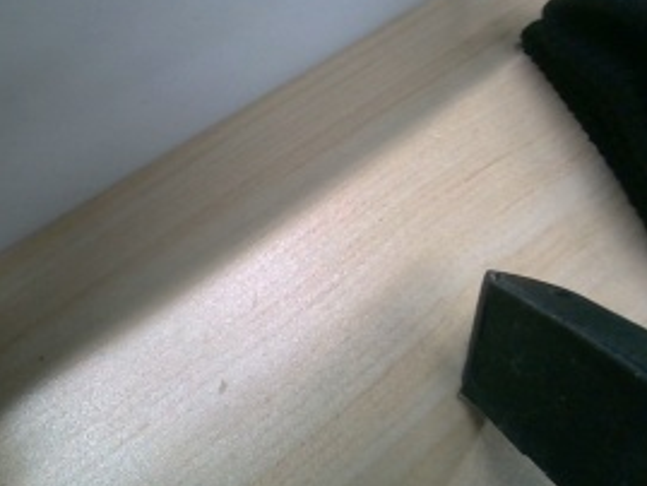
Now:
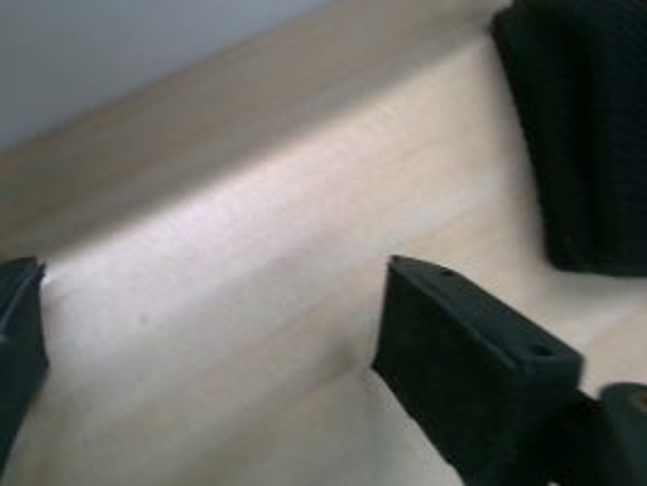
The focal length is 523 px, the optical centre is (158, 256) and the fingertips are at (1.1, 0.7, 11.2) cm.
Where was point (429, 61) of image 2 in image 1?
[468, 83]
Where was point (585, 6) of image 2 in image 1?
out of view
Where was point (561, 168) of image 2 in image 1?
out of view
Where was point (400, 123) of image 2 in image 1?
[455, 146]
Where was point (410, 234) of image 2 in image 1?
[498, 256]
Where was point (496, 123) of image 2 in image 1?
[557, 132]
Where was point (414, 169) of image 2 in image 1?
[483, 188]
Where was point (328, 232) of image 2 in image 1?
[407, 265]
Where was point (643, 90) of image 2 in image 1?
out of view
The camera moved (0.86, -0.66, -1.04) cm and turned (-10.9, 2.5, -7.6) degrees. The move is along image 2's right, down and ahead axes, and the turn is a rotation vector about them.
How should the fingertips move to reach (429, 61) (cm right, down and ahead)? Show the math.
Same point in image 1: (468, 83)
Lens distortion: small
With the camera's turn undone = (468, 83) rotated by (10.9, -2.5, 7.6) degrees = (488, 16)
Disparity in x = 488 - 429 = 59 px
Pixels from centre = 488 - 158 = 330 px
Depth = (focal length · move right - pixels from centre · move ahead) / disparity = (523 · 0.86 - 330 · (-1.04)) / 59 = (449.78 - (-343.2)) / 59 = 792.98 / 59 = 13.4 cm
Right of the camera = (x - centre x) · depth / focal length = (429 - 158) · 13.4 / 523 = 6.9 cm
Down from the camera = (y - centre y) · depth / focal length = (61 - 256) · 13.4 / 523 = -5.0 cm
From the fingertips = (right, down, depth) - fingertips = (6.9, -5.0, 13.4) - (1.1, 0.7, 11.2) = (5.8, -5.7, 2.2) cm
Would the fingertips close on that exact spot? no
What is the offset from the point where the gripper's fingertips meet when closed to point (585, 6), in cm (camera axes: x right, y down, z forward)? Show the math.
Same point in image 1: out of view, so can't triangulate
Depth by eye ≈ 12.6 cm
Right of the camera = (x - centre x) · depth / focal length = (585 - 158) · 12.6 / 523 = 10.3 cm
Down from the camera = (y - centre y) · depth / focal length = (6 - 256) · 12.6 / 523 = -6.0 cm
From the fingertips = (right, down, depth) - fingertips = (10.3, -6.0, 12.6) - (1.1, 0.7, 11.2) = (9.2, -6.7, 1.4) cm
Would the fingertips close on that exact spot? no
